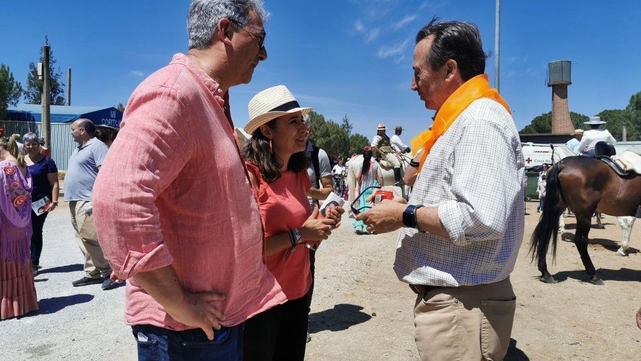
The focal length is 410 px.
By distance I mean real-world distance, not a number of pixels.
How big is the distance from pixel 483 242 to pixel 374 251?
19.1 ft

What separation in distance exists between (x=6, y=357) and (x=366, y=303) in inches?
142

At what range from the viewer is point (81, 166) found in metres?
5.88

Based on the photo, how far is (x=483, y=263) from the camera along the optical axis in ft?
5.97

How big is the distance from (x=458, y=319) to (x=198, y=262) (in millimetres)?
1215

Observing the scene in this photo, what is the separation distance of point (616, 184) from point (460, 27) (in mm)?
5838

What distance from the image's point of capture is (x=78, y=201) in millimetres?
5898

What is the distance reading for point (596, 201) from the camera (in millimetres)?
6287

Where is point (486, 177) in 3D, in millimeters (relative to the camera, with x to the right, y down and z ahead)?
(667, -12, 1664)

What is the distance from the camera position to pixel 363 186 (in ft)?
31.4

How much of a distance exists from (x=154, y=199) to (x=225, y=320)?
50 cm

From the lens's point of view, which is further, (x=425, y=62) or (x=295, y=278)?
(x=295, y=278)

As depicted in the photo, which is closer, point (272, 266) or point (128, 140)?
point (128, 140)

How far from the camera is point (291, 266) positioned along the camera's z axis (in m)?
2.43

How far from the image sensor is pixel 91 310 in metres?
4.85

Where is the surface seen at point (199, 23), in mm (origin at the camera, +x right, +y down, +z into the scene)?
(-430, -556, 1469)

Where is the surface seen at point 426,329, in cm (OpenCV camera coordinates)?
(50, 70, 194)

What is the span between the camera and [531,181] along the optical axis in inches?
673

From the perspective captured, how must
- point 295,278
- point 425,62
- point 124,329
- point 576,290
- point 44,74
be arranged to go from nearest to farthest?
point 425,62, point 295,278, point 124,329, point 576,290, point 44,74

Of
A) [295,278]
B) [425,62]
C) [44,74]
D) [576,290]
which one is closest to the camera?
[425,62]

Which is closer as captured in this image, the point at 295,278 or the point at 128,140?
the point at 128,140

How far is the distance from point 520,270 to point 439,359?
5360 millimetres

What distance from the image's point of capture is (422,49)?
206 centimetres
